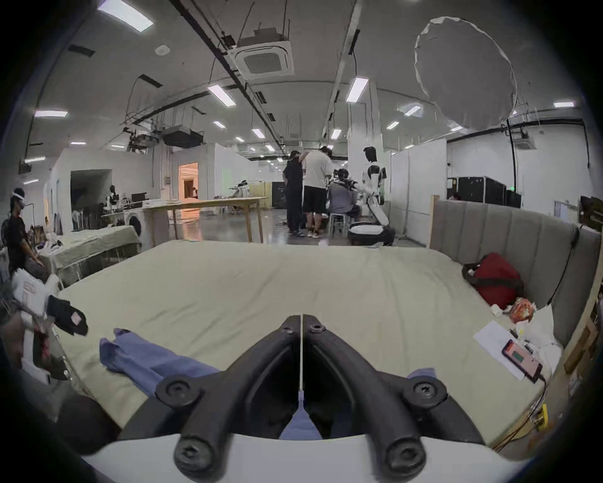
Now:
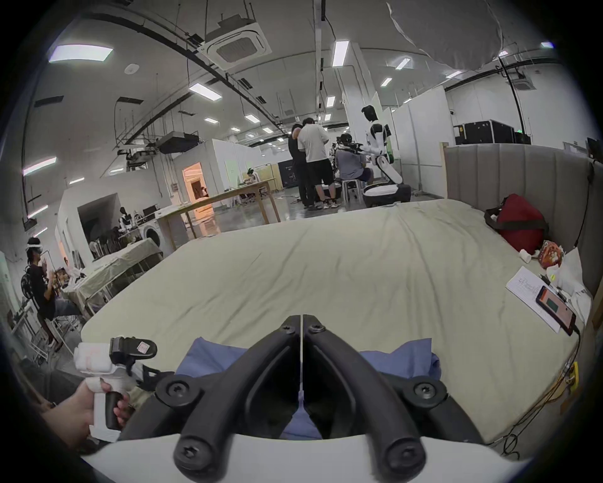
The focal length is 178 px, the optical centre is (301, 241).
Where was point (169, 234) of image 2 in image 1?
[151, 227]
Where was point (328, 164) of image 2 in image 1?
[324, 194]
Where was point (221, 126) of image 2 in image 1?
[227, 132]
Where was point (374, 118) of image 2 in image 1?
[373, 159]
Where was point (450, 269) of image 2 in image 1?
[421, 316]
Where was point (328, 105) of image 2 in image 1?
[332, 136]
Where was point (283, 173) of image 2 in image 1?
[274, 193]
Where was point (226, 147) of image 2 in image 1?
[226, 155]
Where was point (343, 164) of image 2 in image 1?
[335, 197]
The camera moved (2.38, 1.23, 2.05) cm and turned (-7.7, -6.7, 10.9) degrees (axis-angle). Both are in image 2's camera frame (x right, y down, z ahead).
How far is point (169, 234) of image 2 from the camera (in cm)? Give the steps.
Same point in image 1: (151, 227)
Lens distortion: too large to triangulate
Estimated depth ≈ 225.6 cm
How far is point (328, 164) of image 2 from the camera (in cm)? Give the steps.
Same point in image 1: (324, 194)
Lens distortion: small
With the camera's turn undone = (324, 194) rotated by (7.7, 6.7, -10.9) degrees = (335, 160)
Parallax in x = 335 - 328 = 7 px, too small to triangulate
Estimated depth ≈ 279.6 cm
